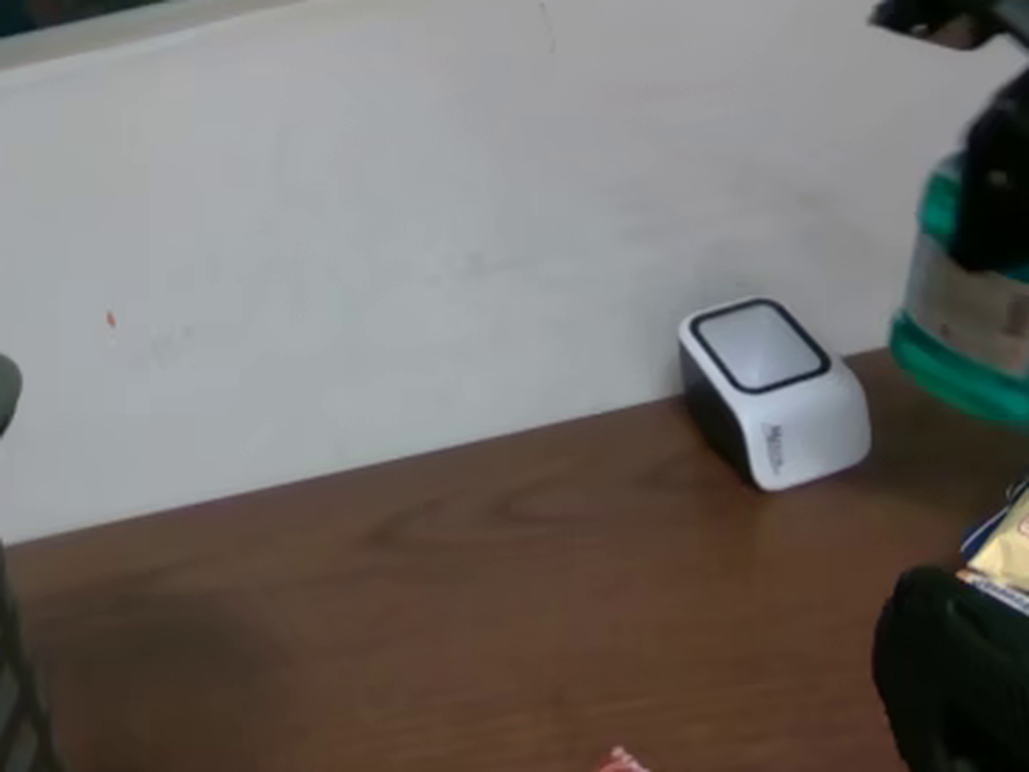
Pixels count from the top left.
### Sorting items by how far they are from the camera, farthest first, does the scanner come after the bottle seen at <985, 305>?
no

### Would the bottle seen at <985, 305> need a longer hook than the scanner to pull it in to the camera?
no

